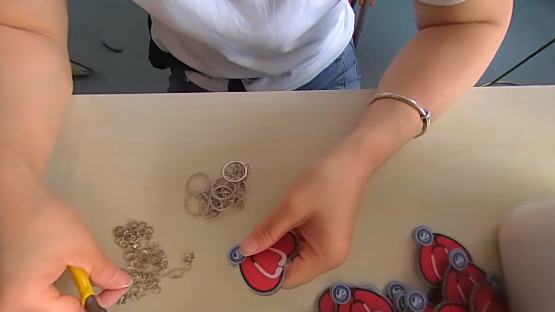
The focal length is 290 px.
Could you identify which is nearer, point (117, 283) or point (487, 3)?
point (117, 283)

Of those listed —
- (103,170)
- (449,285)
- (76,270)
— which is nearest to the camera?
(76,270)

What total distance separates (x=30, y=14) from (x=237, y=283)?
1.067 ft

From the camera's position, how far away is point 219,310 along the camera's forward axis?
0.898ft

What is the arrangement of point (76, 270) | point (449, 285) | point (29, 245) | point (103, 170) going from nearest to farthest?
point (29, 245)
point (76, 270)
point (449, 285)
point (103, 170)

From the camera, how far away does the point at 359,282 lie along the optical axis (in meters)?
0.261

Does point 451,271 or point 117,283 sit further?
point 451,271

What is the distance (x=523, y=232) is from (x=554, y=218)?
0.028 m

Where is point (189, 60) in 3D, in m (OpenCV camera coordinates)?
(-0.127, -0.139, 0.416)

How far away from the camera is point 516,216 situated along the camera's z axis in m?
0.265

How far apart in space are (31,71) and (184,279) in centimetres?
24.4

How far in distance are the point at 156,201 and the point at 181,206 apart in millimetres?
26

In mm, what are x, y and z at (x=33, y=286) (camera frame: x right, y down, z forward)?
(-156, 84, 184)

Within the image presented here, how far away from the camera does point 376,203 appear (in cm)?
29.3

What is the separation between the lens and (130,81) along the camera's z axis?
1179mm

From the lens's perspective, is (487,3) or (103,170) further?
(103,170)

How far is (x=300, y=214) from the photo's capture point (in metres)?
0.207

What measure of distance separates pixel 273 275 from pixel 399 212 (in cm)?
15.0

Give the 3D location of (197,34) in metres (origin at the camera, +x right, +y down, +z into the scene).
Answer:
(-0.080, -0.122, 0.286)

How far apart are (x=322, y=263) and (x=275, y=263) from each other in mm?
37

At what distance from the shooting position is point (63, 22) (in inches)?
12.28

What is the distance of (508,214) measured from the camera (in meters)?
0.273

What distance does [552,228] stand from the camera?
0.750ft
